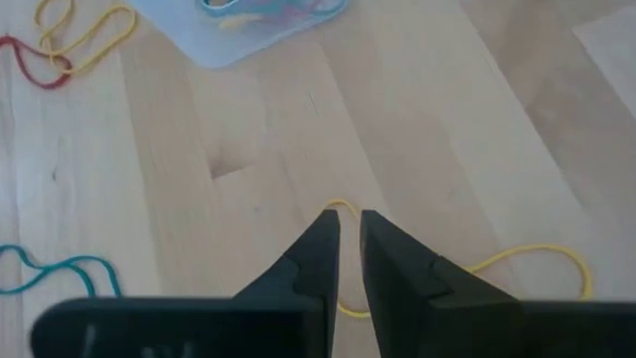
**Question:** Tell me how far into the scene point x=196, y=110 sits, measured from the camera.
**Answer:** 24.0 cm

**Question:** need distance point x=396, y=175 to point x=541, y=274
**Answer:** 8.8 cm

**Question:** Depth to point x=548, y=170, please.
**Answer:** 19.4 cm

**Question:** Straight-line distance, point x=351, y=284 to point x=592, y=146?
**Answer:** 15.1 cm

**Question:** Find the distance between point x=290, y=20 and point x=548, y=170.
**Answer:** 18.2 cm

